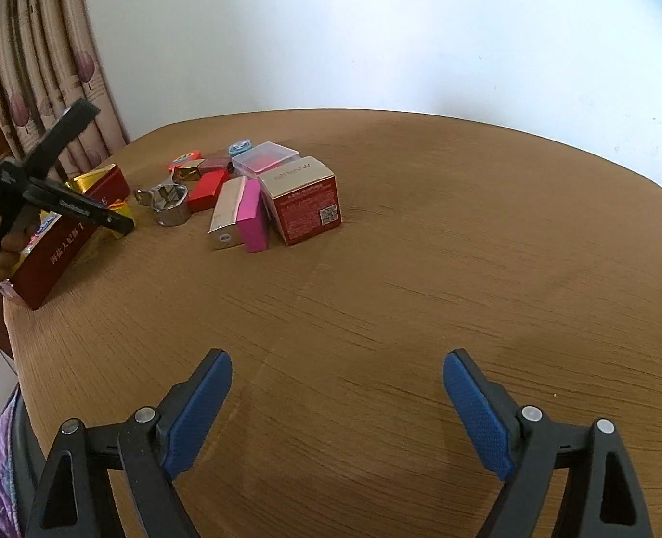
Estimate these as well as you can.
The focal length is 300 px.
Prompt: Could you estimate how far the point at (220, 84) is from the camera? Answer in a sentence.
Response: The point at (220, 84) sits 53.2 cm from the camera.

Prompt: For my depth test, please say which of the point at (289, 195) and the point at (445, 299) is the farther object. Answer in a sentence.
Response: Between the point at (289, 195) and the point at (445, 299), the object deeper in the scene is the point at (289, 195).

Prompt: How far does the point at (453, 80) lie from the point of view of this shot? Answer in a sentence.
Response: The point at (453, 80) lies at roughly 32.9 cm from the camera.

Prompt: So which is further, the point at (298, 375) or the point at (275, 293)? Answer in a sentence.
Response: Comparing the point at (275, 293) and the point at (298, 375), the more distant object is the point at (275, 293).

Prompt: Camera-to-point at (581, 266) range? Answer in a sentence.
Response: The image puts the point at (581, 266) at a depth of 15.0 cm.

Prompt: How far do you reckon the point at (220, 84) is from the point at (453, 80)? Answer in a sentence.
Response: Measured point to point, the point at (220, 84) and the point at (453, 80) are 47.9 cm apart.

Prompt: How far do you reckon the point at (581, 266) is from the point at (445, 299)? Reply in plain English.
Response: Straight-line distance, the point at (581, 266) to the point at (445, 299): 11.1 cm.

